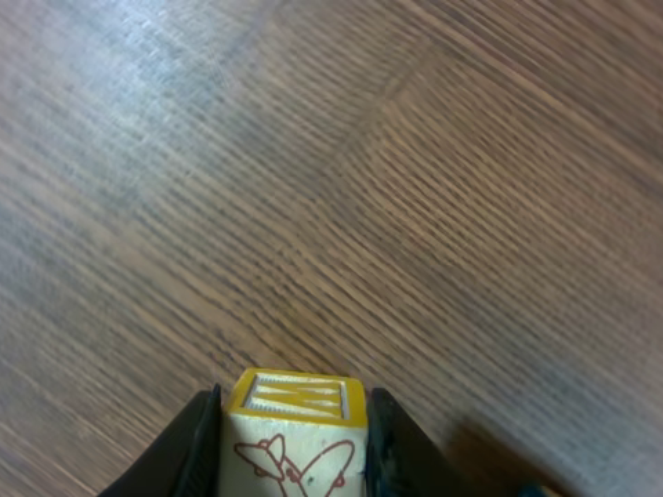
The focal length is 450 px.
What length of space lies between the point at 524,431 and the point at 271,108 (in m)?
0.105

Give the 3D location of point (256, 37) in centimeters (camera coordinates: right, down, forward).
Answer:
(-1.9, -5.3, 11.1)

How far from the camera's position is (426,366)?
117 millimetres

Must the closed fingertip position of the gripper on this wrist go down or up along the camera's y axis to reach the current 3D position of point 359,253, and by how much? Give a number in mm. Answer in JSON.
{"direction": "up", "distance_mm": 33}

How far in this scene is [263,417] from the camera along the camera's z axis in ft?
0.265

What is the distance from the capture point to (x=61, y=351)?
11.2 cm

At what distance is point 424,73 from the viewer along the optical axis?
114 millimetres

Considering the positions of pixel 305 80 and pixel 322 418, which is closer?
pixel 322 418

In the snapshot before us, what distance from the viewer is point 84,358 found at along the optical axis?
0.112m

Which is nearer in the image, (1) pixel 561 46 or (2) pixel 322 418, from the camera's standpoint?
(2) pixel 322 418

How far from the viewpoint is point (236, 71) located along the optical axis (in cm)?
11.1

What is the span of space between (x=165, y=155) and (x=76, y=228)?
0.030 metres

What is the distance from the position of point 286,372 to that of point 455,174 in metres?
0.064

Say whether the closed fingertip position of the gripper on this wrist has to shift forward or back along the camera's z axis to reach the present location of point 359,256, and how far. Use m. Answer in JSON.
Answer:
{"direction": "forward", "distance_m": 0.021}

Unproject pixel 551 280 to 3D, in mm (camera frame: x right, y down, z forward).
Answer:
(55, 8, 118)

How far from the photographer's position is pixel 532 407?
0.119 metres

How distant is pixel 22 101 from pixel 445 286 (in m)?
0.119

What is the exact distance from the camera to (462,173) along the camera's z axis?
0.116 metres

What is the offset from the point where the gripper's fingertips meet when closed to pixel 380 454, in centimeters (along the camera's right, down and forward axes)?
(1.7, 0.0, -1.9)

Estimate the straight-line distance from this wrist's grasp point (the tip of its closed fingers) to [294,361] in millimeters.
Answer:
22

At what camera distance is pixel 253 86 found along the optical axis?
112 mm

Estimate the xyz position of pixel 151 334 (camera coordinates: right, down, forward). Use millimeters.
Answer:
(-47, 23, 113)

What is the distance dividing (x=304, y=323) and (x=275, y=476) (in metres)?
0.041

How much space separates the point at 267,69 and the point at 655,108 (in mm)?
97
